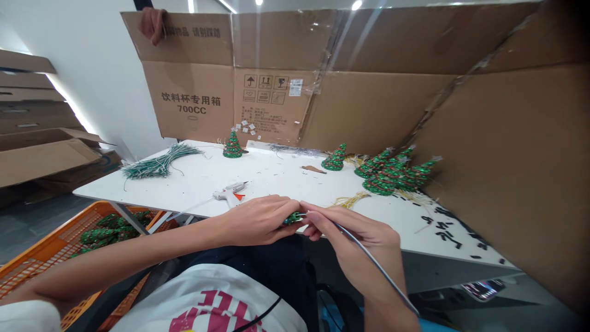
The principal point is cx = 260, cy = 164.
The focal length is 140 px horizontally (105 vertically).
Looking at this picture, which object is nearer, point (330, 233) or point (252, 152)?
point (330, 233)

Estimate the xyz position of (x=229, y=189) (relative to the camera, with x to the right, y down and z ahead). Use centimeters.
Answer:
(-10.0, 10.8, 47.0)

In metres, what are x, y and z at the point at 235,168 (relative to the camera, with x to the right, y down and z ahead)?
(-0.108, 0.023, 0.637)

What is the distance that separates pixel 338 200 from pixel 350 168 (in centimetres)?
33.8

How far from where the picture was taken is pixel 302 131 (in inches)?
29.39

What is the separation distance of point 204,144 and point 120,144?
1371mm

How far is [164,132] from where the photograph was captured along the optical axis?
2.984ft

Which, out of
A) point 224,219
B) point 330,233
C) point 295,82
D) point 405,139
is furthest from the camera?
point 405,139

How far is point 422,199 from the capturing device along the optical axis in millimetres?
542

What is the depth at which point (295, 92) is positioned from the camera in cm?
64.5

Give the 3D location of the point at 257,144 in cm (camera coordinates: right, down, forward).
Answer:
(-1.7, -16.9, 92.4)

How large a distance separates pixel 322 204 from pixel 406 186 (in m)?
0.413

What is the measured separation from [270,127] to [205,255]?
29.10 inches

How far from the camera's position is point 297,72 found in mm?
598

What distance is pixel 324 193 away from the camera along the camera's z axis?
20.54 inches

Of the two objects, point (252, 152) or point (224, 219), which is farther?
point (252, 152)

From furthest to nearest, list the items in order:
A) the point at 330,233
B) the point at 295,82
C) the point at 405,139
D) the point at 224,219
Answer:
the point at 405,139 → the point at 295,82 → the point at 224,219 → the point at 330,233

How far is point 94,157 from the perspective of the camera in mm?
1051

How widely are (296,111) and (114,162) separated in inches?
74.23

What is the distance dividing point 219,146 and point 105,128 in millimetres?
1525

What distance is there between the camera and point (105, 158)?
1.342 metres

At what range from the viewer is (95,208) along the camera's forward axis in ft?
2.907

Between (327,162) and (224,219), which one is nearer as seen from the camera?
(224,219)
